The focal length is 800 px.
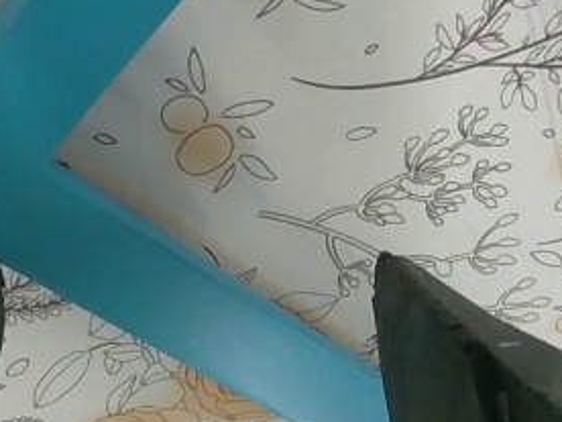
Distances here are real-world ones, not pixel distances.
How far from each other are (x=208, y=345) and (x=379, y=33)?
0.077 m

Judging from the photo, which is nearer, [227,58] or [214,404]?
[227,58]

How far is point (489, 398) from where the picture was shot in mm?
95

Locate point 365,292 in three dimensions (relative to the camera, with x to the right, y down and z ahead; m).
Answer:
(0.021, 0.020, 0.205)

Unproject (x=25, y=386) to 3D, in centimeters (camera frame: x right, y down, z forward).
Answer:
(-6.2, 4.2, 18.9)

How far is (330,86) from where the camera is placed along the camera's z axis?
0.172m

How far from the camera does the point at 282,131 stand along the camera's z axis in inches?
6.85

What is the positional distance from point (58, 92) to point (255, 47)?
0.044 m

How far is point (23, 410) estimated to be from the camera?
0.634 ft

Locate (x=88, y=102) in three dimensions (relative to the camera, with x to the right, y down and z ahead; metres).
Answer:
(-0.034, -0.019, 0.139)

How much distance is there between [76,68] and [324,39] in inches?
2.17

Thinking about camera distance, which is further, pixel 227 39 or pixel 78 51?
pixel 227 39

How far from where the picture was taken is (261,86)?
16.7 cm

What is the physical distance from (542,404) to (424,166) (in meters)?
0.111

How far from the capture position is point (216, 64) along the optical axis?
0.161m

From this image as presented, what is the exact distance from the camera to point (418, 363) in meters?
0.123

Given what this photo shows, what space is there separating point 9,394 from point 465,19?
0.446 feet

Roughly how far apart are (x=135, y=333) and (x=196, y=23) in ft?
0.218

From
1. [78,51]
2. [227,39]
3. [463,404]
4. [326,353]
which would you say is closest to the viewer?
[463,404]

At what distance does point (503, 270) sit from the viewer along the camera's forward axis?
0.214 m

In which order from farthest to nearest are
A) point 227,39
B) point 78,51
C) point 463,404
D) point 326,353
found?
1. point 326,353
2. point 227,39
3. point 78,51
4. point 463,404

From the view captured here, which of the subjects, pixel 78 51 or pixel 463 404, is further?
pixel 78 51

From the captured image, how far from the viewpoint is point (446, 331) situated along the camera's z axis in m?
0.109
